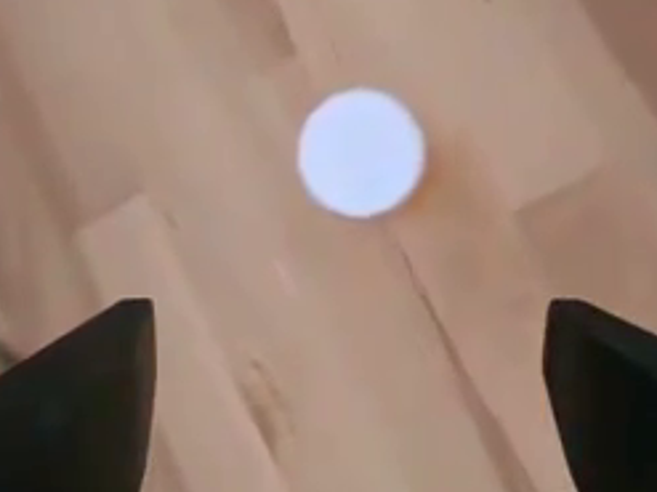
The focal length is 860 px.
[request] From where this photo was taken, how far away is the point at column 307, row 429 in m? Reply in plain English.
[reply] It's about 0.376 meters away.
[request] Which is more close to camera, the point at column 238, row 123 or the point at column 62, row 363? Reply in plain English.
[reply] The point at column 62, row 363 is nearer.
[request] Between the point at column 142, row 360 and the point at column 107, row 97, what's closest to the camera? Reply in plain English.
[reply] The point at column 142, row 360, by the look of it.
